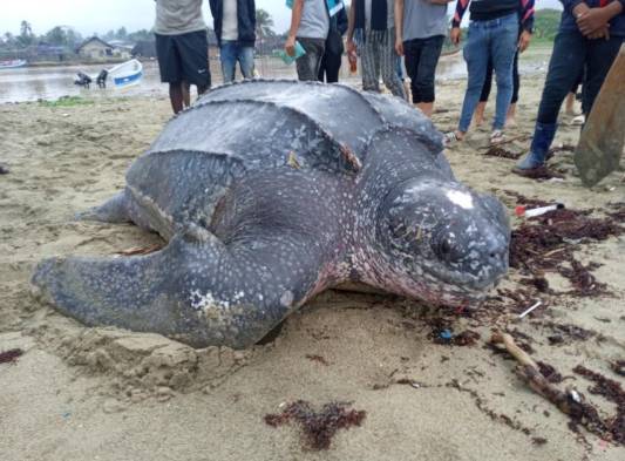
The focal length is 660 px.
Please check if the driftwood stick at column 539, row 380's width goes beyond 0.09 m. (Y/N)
N.
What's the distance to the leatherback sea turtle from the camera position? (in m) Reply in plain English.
About 2.05 m.
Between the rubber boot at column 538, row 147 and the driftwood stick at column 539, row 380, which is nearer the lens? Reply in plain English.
Closer: the driftwood stick
